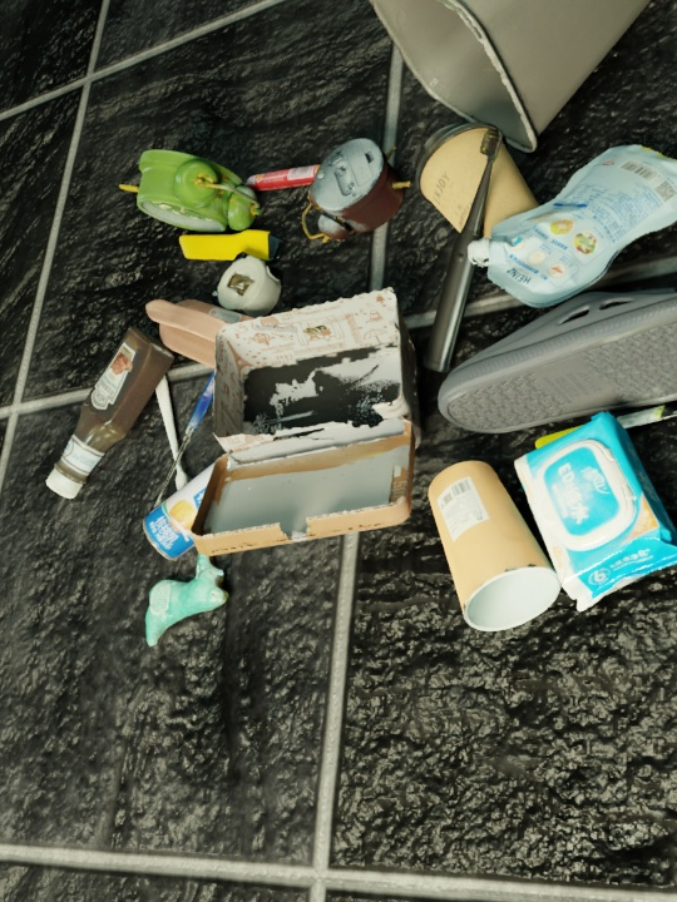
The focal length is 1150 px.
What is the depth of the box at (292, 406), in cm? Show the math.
Edge pixels: (307, 306), (307, 541)
Physical size parallel to the image plane ≈ 20.2 cm
Size in pixels = 541 − 306 = 235 px
Distance = focal length × physical size / size in pixels = 1150 × 20.2 / 235 = 98.9 cm
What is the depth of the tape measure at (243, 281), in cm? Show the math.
Edge pixels: (216, 287), (281, 287)
Physical size parallel to the image plane ≈ 6.9 cm
Size in pixels = 281 − 216 = 65 px
Distance = focal length × physical size / size in pixels = 1150 × 6.9 / 65 = 122.1 cm
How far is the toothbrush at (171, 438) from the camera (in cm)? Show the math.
Edge pixels: (159, 380), (182, 486)
Physical size parallel to the image plane ≈ 11.4 cm
Size in pixels = √((182 − 159)² + (486 − 380)²) = 108 px
Distance = focal length × physical size / size in pixels = 1150 × 11.4 / 108 = 121.4 cm
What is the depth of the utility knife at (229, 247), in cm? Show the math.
Edge pixels: (179, 245), (279, 244)
Physical size parallel to the image plane ≈ 11.0 cm
Size in pixels = √((279 − 179)² + (245 − 244)²) = 100 px
Distance = focal length × physical size / size in pixels = 1150 × 11.0 / 100 = 126.5 cm
